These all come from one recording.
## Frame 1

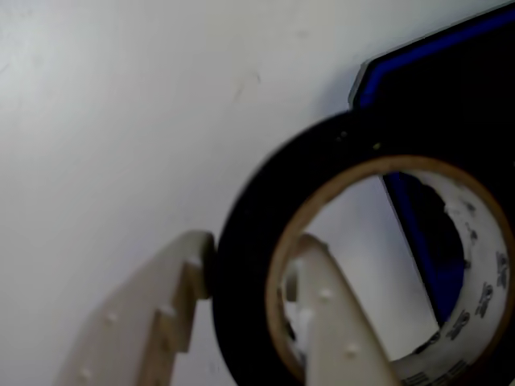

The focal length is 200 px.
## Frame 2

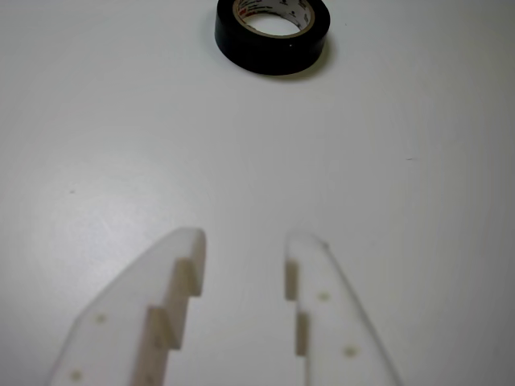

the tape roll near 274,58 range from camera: 10.5in
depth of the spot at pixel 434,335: 7.7in
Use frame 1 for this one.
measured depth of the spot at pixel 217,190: 5.9in
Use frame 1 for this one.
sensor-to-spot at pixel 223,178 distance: 5.8in
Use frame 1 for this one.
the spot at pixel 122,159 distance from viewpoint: 5.7in
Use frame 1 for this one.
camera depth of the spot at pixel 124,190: 5.9in
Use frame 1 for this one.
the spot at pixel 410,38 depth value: 5.0in
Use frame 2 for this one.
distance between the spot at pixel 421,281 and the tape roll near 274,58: 12.6in
